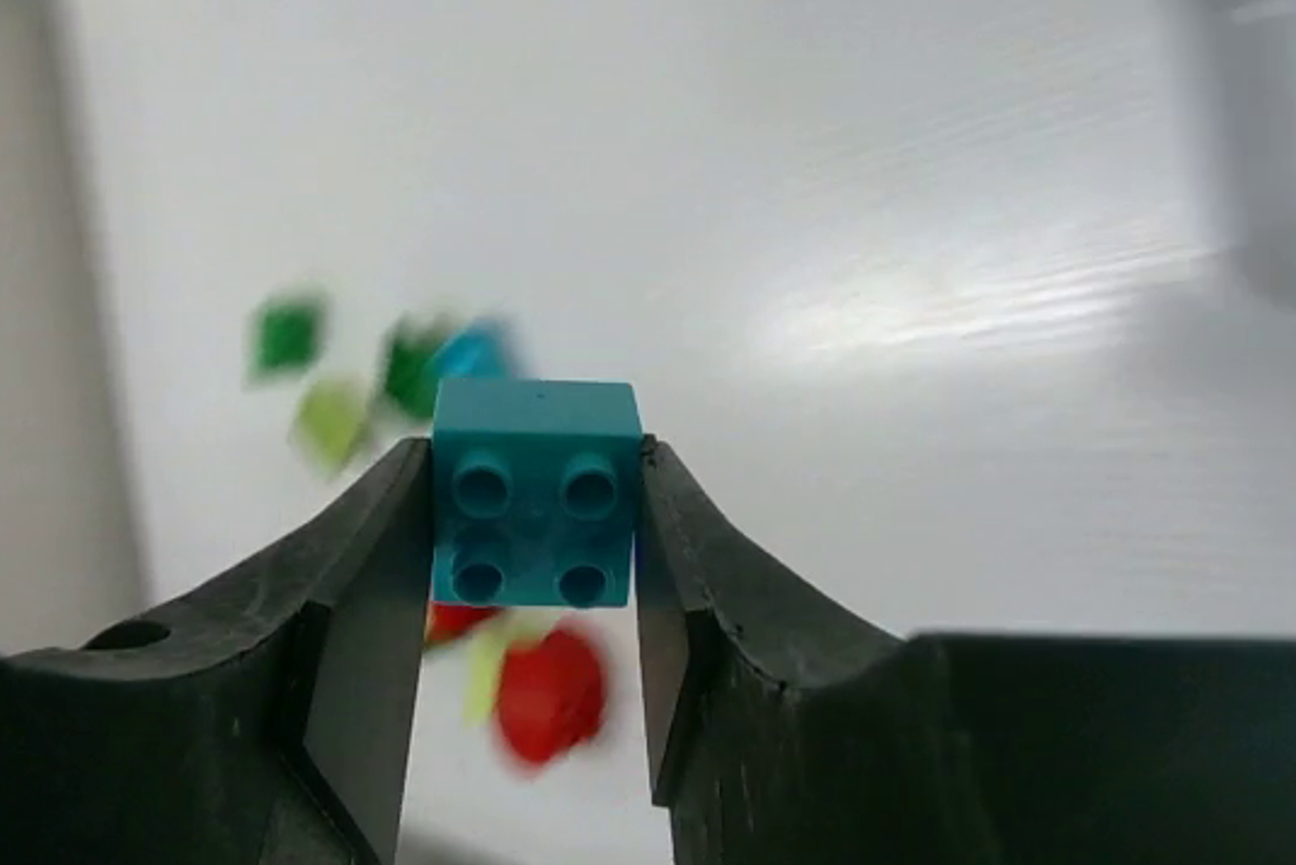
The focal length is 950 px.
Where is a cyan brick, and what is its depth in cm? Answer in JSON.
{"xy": [536, 490], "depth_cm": 13.9}
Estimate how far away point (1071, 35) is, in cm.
26.8
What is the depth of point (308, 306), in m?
0.56
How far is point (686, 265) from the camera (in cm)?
37.2
